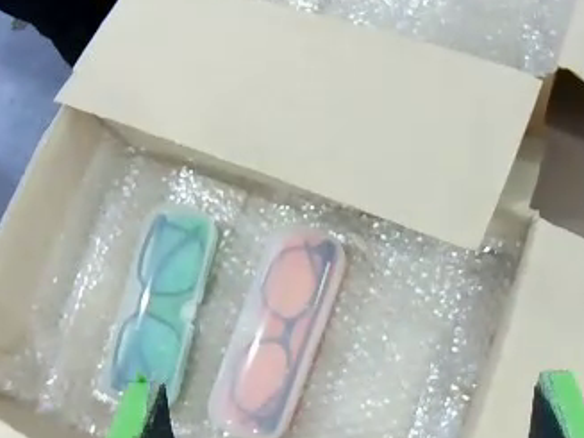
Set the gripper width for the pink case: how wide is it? Best guess: 7 cm.
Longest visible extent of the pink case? 17 cm, roughly.
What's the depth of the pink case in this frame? Estimated at 49 cm.
